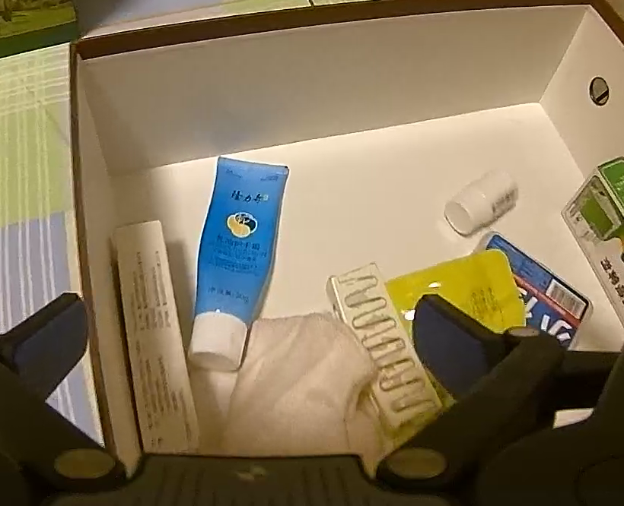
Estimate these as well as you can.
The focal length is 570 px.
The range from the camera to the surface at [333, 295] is 28.4 cm.
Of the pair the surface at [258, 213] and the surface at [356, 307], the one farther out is the surface at [258, 213].
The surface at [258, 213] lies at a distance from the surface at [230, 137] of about 5.4 cm.
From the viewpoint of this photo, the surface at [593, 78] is 35.8 cm away.
